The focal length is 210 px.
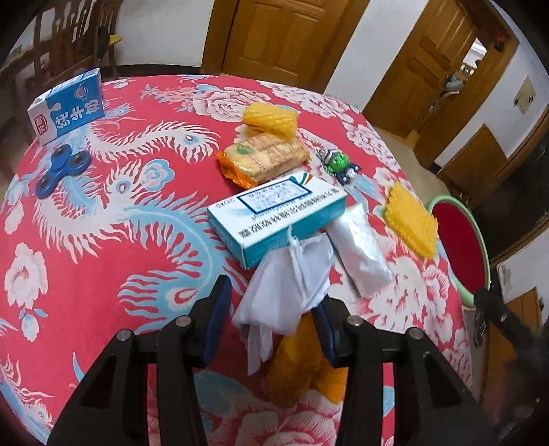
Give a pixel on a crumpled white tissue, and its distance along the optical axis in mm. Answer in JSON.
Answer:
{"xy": [285, 292], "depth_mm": 91}

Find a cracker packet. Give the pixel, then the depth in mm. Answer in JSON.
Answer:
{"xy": [264, 158], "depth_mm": 170}

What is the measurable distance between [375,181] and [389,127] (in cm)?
214.0

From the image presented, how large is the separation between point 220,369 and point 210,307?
51 millimetres

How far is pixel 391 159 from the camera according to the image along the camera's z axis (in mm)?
295

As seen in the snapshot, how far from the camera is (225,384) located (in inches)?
3.87

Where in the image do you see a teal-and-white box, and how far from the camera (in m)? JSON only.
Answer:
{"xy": [278, 213], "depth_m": 0.131}

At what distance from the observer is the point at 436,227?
0.698 feet

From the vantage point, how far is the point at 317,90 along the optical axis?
135.3 cm

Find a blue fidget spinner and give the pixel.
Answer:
(63, 170)

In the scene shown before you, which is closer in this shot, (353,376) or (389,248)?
(353,376)

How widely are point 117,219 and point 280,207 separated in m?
0.123

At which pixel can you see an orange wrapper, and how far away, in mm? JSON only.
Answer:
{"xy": [295, 371], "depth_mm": 94}

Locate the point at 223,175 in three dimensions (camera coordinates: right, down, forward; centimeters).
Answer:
(-4.1, -4.3, 17.0)

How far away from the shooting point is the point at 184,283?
124 millimetres

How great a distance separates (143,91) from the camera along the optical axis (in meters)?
0.221

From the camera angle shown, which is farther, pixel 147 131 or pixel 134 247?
pixel 147 131

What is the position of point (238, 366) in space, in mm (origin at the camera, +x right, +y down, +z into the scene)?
(-21, 84, 106)

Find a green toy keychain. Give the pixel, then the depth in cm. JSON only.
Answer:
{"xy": [340, 165], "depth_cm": 20.8}

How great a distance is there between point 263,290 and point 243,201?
0.221 ft

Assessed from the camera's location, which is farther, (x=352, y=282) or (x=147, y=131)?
(x=147, y=131)

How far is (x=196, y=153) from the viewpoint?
0.597 ft

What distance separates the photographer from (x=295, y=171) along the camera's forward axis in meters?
0.204
